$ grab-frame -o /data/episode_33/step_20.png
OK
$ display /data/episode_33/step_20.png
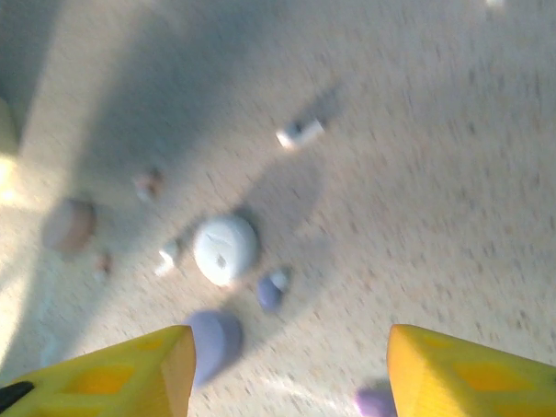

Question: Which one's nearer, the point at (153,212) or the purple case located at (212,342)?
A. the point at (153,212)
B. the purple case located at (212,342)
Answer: B

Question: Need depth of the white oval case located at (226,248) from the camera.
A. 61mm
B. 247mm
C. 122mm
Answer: B

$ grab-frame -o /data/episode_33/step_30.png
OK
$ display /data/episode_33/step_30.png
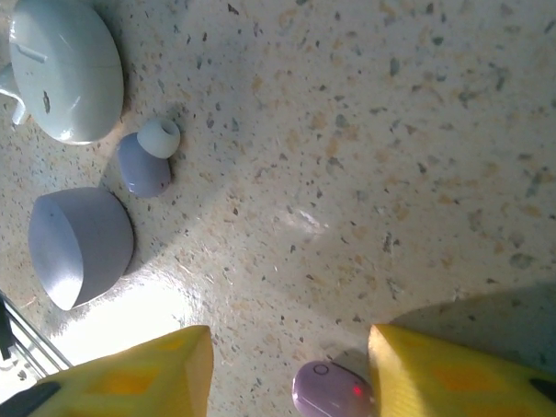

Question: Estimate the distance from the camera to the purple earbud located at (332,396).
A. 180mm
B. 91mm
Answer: B

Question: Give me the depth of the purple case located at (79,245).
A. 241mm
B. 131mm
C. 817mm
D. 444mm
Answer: B

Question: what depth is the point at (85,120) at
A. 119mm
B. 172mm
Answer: A

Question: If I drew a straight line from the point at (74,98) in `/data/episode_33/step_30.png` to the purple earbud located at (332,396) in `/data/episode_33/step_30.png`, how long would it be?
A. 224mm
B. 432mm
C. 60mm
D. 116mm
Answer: D

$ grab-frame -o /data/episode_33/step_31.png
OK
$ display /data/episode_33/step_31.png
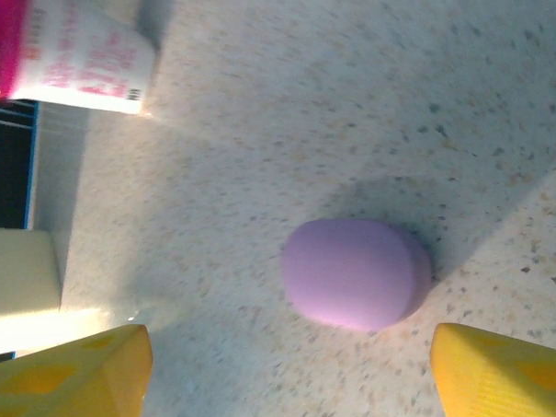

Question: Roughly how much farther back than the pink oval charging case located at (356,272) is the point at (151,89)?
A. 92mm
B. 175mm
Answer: B

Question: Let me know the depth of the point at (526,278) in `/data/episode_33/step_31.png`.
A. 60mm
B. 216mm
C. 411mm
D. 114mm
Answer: D

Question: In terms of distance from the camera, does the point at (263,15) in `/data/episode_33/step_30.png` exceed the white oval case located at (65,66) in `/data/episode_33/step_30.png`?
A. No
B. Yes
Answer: A

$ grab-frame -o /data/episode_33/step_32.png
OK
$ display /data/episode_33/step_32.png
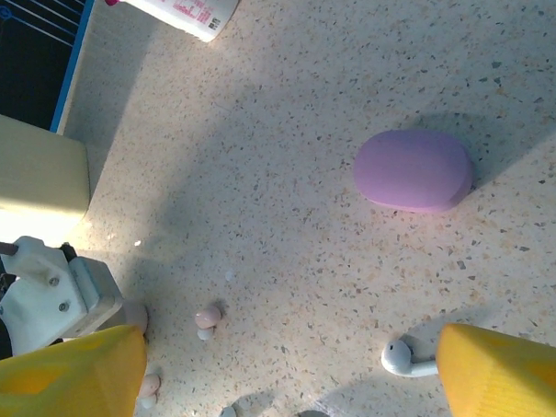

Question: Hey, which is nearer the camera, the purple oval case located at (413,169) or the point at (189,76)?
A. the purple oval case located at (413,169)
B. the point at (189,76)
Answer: A

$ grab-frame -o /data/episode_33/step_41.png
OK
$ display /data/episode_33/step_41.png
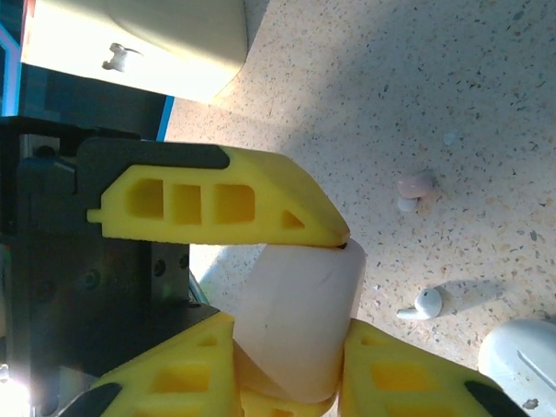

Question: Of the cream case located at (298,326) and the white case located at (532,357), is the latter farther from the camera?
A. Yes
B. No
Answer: A

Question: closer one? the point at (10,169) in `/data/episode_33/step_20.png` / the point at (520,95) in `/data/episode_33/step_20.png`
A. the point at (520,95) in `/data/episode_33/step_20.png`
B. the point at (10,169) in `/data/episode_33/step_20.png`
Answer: A

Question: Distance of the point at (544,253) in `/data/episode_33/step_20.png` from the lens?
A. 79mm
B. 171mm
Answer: B

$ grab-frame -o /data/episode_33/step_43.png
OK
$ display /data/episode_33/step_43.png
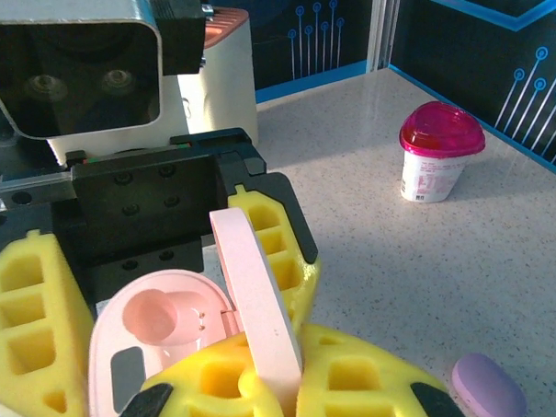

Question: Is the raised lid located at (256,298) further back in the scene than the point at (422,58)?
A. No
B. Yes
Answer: A

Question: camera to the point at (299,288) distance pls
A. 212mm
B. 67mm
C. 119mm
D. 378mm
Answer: C

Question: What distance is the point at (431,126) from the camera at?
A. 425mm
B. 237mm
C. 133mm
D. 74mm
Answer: A

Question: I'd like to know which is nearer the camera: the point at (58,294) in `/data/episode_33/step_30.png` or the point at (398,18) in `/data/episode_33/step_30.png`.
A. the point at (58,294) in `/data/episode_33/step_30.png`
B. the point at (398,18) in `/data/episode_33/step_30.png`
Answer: B

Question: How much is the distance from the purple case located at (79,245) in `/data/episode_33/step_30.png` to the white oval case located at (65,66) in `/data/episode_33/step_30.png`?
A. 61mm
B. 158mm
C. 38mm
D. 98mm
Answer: A

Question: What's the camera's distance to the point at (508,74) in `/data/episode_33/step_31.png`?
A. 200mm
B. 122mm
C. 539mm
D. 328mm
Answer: B

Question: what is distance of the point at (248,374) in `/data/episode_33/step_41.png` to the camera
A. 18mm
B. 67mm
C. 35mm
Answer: B

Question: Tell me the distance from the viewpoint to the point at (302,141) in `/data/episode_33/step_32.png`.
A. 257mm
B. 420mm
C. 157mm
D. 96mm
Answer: A

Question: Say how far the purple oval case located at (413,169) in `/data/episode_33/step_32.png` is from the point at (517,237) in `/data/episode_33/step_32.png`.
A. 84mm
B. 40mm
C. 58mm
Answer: C

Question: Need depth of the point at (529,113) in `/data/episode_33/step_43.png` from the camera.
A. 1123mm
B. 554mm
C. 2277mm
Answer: B

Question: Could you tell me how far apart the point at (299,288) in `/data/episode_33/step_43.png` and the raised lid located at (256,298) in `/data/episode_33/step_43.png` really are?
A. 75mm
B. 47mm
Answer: B

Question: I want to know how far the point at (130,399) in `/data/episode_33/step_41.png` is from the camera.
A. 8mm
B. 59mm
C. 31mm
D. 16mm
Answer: B

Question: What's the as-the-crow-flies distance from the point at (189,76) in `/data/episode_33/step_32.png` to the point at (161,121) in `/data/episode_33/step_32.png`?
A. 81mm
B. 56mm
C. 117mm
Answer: B

